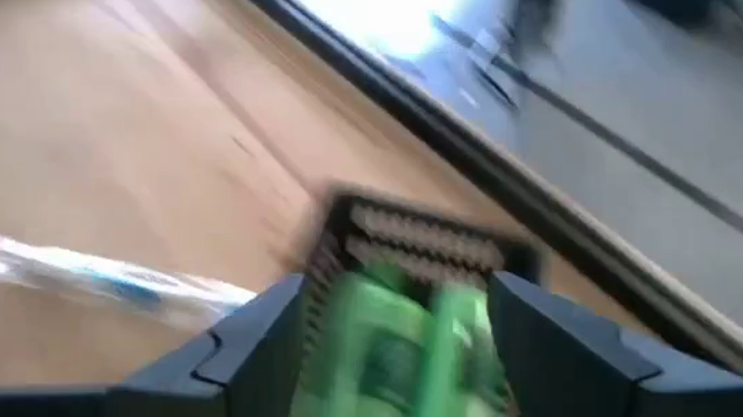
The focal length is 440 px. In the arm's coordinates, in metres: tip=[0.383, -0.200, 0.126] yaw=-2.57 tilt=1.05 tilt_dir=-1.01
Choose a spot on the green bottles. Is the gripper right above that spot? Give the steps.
Green bottles: pixel (394, 356)
Going straight down, the gripper lands at: (383, 391)
Error right in the picture ~ 0.005 m
Error up in the picture ~ 0.015 m
Picture right, in the arm's axes = (cos(yaw), sin(yaw)) = (cos(-2.57), sin(-2.57)) = (-0.841, -0.541)
Picture up, in the arm's axes = (-sin(yaw), cos(yaw)) = (0.541, -0.841)
Move = error right * picture right + error up * picture up = 0.005 * (-0.841, -0.541) + 0.015 * (0.541, -0.841) = (0.004, -0.015) m
New position = tip + move = (0.383, -0.200) + (0.004, -0.015) = (0.387, -0.215) m
Length of the move = sqrt(0.004**2 + (-0.015)**2) = 0.016 m
Lined up (within 0.02 m)? 0.016 < 0.02, so yes
